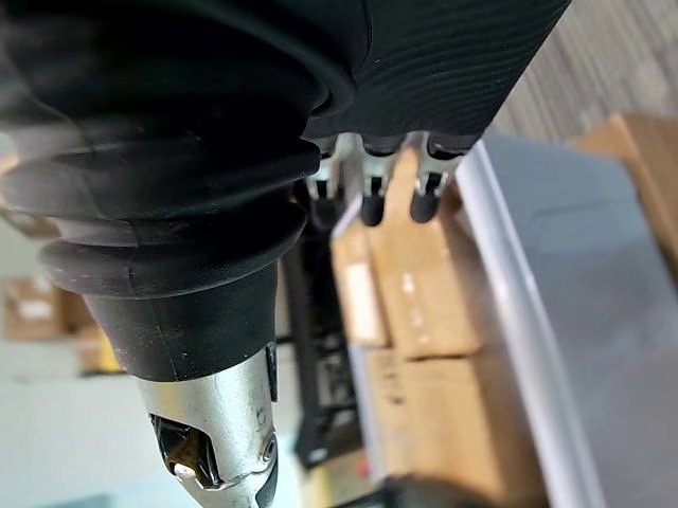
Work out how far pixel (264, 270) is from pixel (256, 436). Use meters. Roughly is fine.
Estimated: 0.04 meters.
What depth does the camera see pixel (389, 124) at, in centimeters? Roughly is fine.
It's roughly 8 centimeters from the lens.
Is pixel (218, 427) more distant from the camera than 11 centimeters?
no
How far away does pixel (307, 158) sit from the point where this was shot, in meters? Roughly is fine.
0.06 meters.
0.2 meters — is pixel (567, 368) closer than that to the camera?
no
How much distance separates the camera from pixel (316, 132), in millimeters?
Around 83 millimeters.
